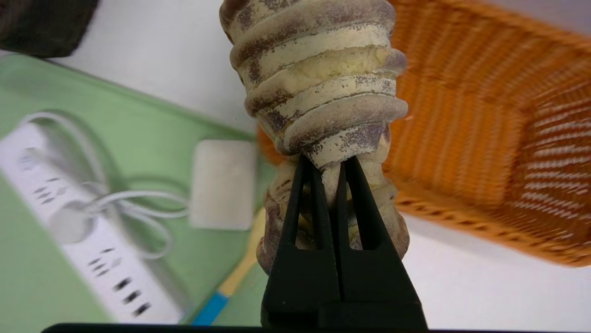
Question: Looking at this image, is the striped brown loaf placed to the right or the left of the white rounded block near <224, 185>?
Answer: right

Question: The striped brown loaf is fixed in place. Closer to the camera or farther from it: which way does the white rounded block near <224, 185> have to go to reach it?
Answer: closer

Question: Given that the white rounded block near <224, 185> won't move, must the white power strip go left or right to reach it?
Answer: right

